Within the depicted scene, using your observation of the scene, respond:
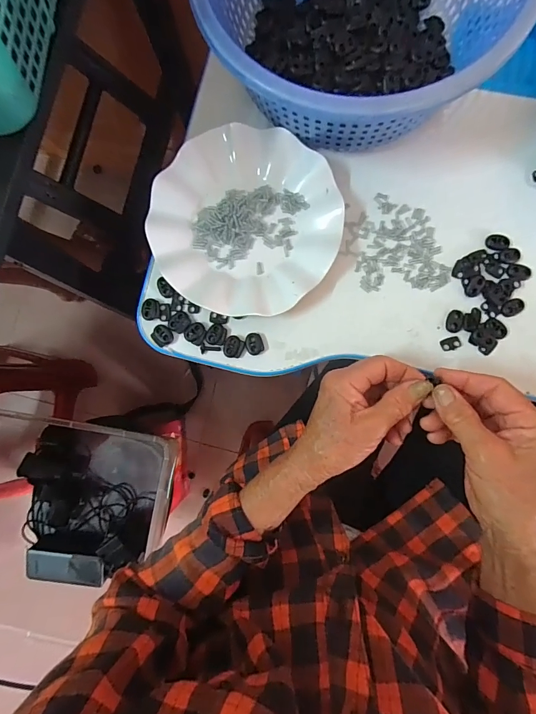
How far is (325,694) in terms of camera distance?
25.7 cm

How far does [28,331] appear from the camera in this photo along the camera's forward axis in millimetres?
1028

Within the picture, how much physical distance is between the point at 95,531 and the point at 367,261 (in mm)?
637

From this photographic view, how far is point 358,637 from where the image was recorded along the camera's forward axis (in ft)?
0.912

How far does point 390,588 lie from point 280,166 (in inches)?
16.90

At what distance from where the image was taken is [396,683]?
0.259 meters

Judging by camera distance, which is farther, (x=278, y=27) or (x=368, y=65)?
(x=278, y=27)

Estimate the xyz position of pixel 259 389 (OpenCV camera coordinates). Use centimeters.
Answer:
(-2.3, 8.6, 100.1)

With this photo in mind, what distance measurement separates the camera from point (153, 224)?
1.183 feet

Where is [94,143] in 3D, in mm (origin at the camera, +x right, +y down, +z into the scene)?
(-517, -636, 1106)

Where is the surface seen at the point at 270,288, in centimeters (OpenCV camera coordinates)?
(0.3, -6.6, 35.6)

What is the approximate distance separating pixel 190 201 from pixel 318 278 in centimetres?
15.5

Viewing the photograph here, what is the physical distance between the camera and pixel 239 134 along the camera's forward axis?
363 mm

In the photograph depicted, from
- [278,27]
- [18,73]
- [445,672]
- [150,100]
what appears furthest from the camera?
[150,100]

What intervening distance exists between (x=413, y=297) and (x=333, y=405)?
14.5 cm

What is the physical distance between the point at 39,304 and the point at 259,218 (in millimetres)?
890

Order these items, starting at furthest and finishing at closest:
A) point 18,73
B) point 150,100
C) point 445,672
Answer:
point 150,100, point 445,672, point 18,73

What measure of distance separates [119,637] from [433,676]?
0.248 m

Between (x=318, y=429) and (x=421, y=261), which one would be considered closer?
(x=318, y=429)

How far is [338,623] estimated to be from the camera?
29.4 centimetres

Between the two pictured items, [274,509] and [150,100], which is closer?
[274,509]

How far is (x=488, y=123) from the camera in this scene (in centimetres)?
37.5

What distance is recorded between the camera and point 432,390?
30.1cm
